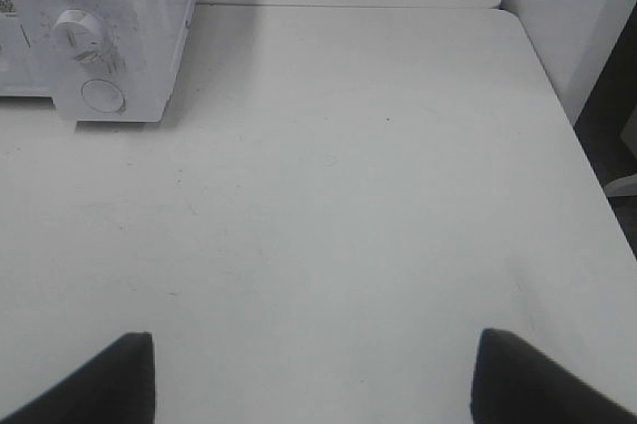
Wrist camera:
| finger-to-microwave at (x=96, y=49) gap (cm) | 40.2 |
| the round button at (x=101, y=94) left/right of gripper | left |
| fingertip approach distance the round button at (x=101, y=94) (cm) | 40.4 |
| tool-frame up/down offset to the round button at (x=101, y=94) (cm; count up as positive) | 0.7 |
